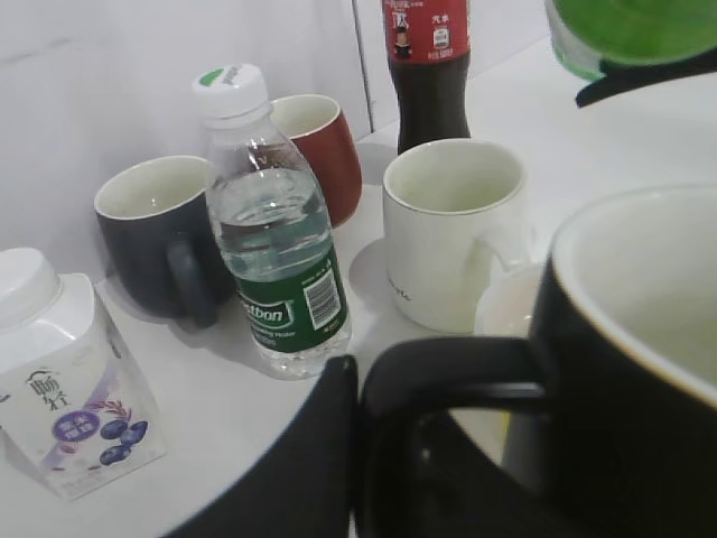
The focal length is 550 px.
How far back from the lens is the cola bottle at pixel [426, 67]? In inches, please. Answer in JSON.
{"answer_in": 15.2}
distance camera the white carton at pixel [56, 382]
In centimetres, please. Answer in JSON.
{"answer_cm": 24.3}
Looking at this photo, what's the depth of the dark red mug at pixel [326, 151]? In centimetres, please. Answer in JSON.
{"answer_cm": 40.0}
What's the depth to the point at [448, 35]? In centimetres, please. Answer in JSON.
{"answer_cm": 37.3}
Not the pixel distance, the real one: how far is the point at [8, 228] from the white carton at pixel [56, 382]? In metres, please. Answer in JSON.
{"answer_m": 0.187}
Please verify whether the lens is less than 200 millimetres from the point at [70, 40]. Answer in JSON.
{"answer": false}
